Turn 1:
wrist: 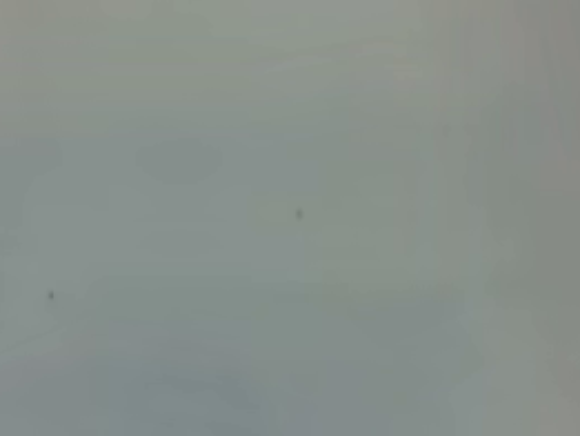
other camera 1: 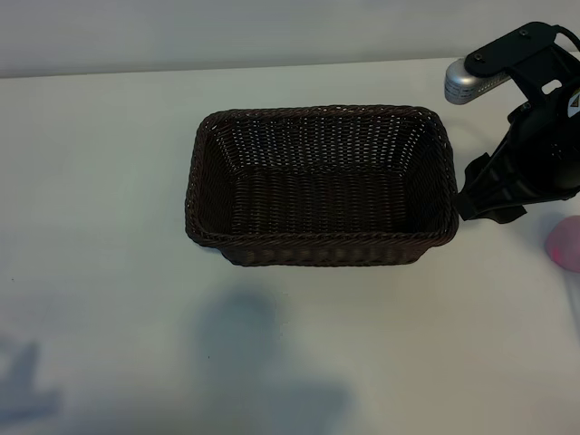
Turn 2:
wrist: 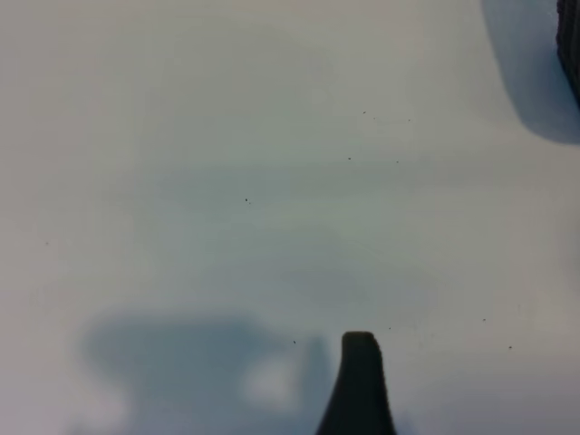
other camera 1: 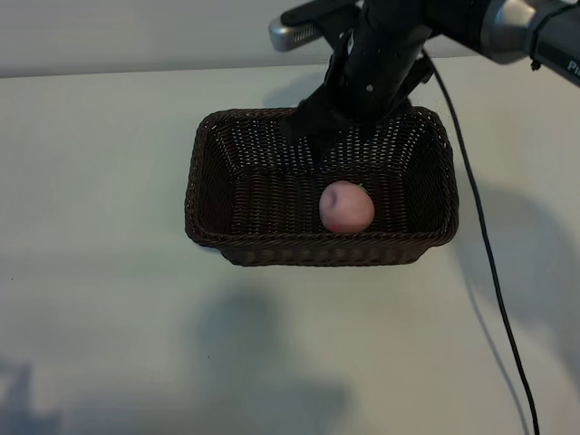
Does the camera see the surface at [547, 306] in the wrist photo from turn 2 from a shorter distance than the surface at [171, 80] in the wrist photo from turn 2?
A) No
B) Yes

B) Yes

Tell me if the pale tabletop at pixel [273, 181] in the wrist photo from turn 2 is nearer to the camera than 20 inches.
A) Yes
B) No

A) Yes

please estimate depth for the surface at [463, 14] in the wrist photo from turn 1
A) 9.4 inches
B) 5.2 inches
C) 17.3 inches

C) 17.3 inches

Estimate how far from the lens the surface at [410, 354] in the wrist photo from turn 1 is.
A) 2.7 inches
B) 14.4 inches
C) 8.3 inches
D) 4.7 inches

B) 14.4 inches

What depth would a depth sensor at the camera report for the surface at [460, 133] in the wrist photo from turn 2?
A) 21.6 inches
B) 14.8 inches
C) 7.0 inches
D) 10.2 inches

B) 14.8 inches

